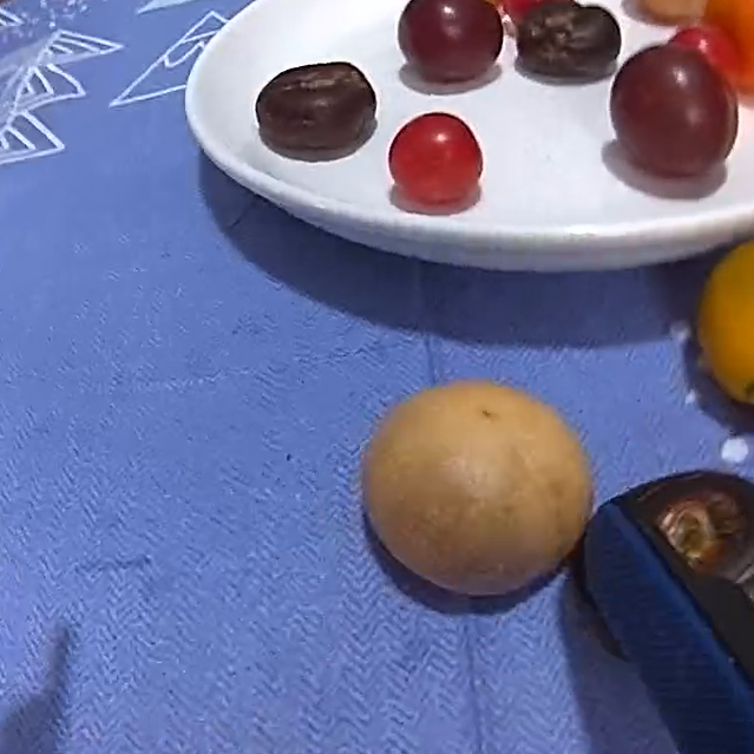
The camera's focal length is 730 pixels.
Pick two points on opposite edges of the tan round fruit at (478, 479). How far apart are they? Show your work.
Actual span ≈ 3.9 cm
Opposite edges: (427, 583), (523, 392)
Span in pixels = sqrt((523 - 427)^2 + (583 - 392)^2) = 214 px
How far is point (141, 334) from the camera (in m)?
0.215
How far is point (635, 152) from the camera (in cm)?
19.2
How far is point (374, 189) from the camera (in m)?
0.229
